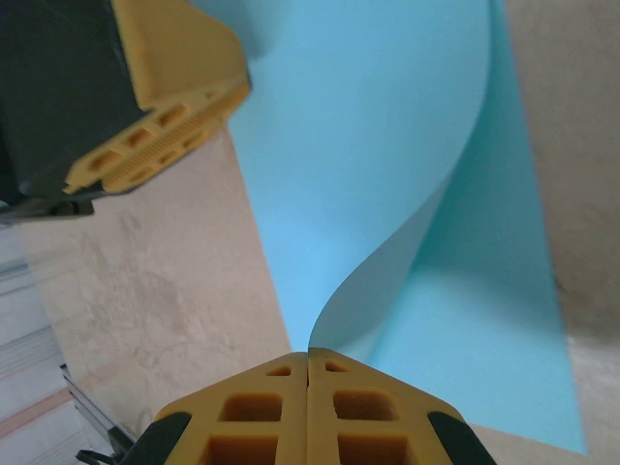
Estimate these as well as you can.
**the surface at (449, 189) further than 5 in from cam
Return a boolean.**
false

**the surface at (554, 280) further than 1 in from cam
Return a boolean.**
true

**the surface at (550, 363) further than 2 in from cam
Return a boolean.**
true

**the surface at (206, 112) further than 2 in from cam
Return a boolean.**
true

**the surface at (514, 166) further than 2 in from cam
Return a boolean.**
true

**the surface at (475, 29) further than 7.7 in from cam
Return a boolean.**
false

